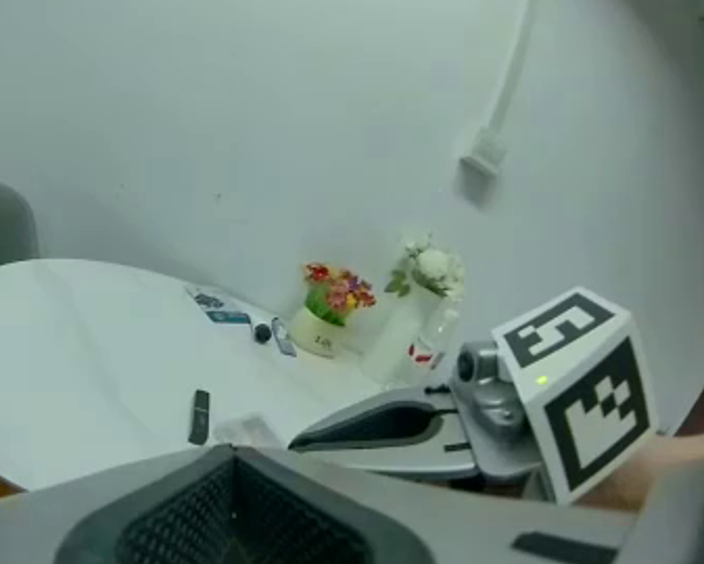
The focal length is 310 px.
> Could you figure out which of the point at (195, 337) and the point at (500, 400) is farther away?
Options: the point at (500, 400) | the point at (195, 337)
the point at (195, 337)
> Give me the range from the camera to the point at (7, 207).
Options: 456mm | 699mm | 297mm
456mm
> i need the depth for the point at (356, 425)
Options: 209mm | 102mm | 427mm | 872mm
209mm
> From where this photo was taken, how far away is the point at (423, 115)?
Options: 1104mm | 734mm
734mm
